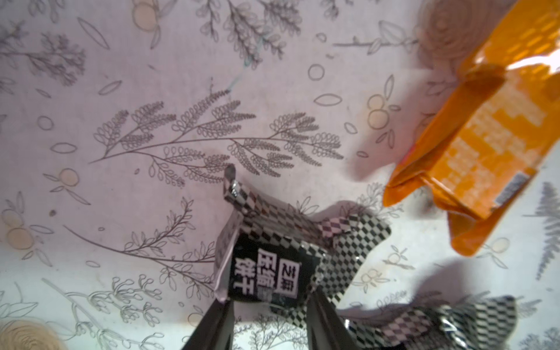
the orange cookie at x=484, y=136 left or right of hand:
right
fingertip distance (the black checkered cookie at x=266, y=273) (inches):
1.2
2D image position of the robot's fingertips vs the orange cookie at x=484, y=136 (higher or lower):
lower
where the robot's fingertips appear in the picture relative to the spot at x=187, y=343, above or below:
above
